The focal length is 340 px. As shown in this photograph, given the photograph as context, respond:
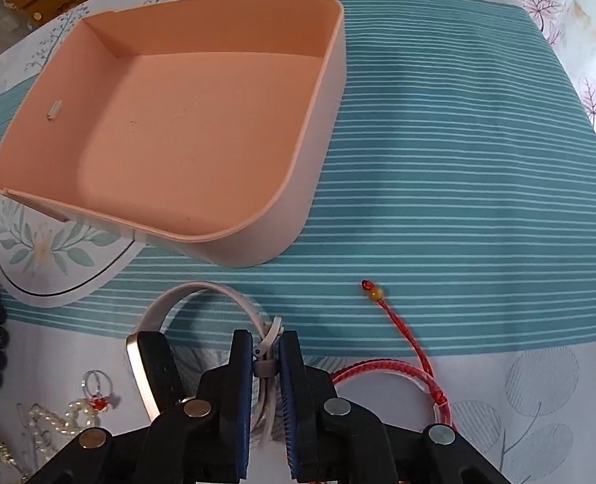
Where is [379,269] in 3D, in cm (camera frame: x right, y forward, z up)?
(4.2, 17.0, -1.4)

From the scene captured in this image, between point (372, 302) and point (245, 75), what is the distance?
166 millimetres

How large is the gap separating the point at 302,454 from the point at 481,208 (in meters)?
0.163

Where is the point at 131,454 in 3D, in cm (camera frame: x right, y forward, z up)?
(-3.8, 6.1, -5.0)

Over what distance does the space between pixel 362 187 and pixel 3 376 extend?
28.6cm

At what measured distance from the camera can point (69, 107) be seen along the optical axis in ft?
0.670

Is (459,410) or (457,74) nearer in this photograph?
(459,410)

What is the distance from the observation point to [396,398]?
14.8 cm

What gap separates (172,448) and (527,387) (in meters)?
0.179

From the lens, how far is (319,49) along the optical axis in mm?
197

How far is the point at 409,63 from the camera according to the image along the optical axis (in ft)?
0.679

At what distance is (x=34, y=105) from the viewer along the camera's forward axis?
0.178m

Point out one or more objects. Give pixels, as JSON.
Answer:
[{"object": "small ring", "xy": [96, 386]}, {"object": "pink smart band", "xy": [191, 295]}, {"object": "red cord bracelet", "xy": [406, 367]}, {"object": "empty pink tray", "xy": [203, 234]}]

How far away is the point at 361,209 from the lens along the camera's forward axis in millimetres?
180

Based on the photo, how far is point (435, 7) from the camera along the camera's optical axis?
0.739 ft

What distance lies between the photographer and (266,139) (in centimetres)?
19.5

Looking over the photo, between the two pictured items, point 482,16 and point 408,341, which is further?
point 482,16

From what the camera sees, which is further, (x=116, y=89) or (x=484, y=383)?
(x=116, y=89)
